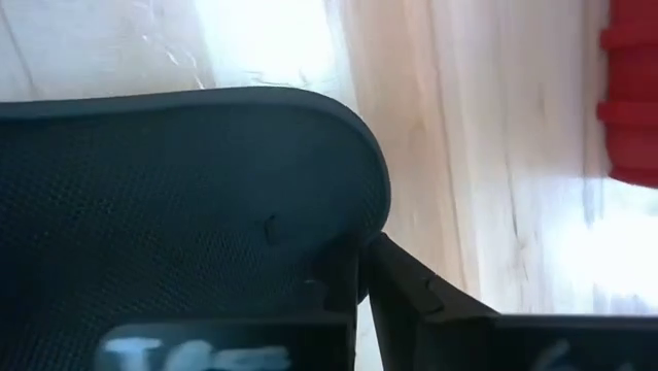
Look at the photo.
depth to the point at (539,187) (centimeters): 14.8
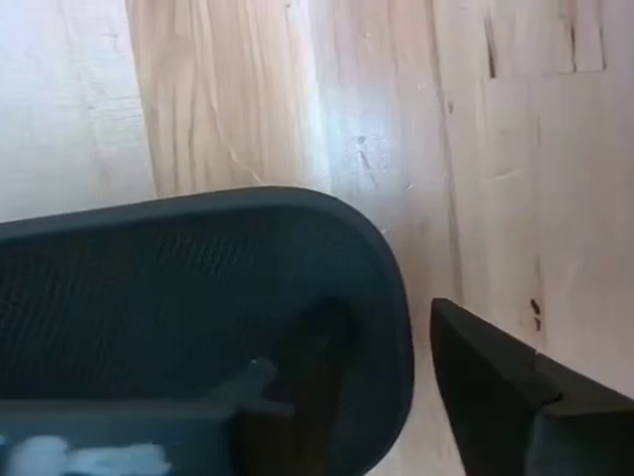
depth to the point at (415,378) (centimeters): 10.6
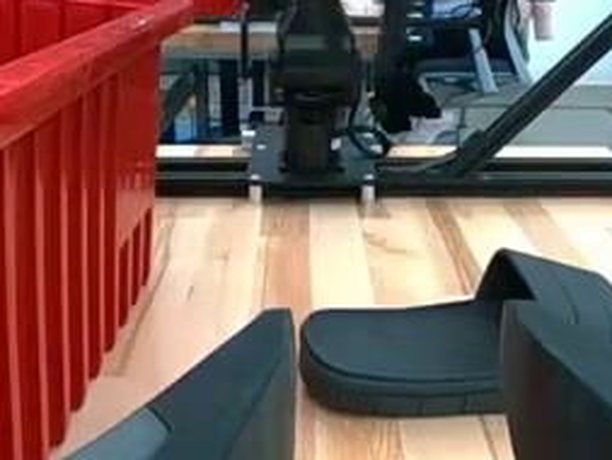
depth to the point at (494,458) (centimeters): 40.4
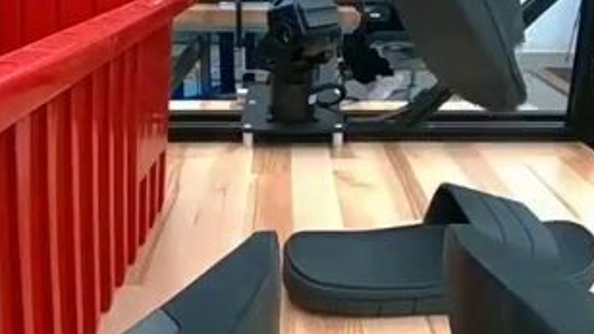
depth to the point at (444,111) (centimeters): 82.8
